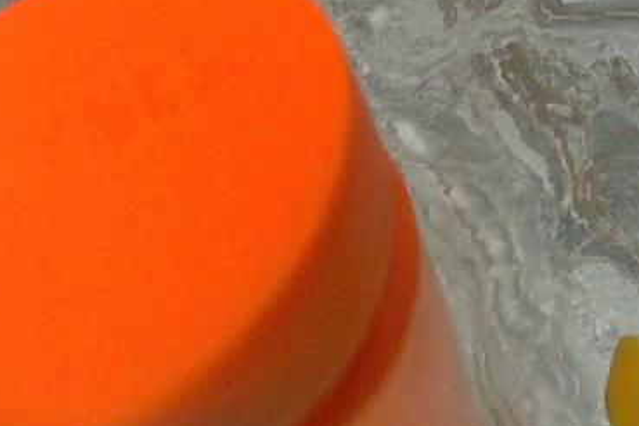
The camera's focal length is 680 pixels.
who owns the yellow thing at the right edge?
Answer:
i can't tell who owns it from a photo.
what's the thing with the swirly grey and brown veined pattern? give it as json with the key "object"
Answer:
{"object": "stone-look surface"}
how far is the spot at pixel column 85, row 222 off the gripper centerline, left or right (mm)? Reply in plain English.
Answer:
The lateral move that lines the hand up with the spot at pixel column 85, row 222 is 17 millimeters to the left.
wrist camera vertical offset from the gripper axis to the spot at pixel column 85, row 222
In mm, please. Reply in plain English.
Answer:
For the arm to point straight at the spot at pixel column 85, row 222, its up/down shift in the gripper's own frame is 41 millimeters up.
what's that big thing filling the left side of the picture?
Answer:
it looks like a round container with a bright orange lid, though it's too close and blurry to be sure.
